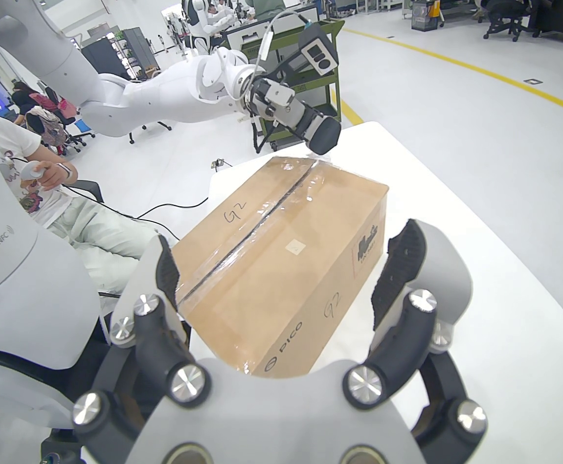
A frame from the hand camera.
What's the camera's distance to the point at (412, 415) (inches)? 11.0 inches
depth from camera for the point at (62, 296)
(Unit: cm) 34.1 centimetres
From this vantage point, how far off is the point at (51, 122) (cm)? 298.4 centimetres
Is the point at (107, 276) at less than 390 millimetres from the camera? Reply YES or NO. NO
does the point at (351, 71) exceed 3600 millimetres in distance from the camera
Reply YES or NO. NO
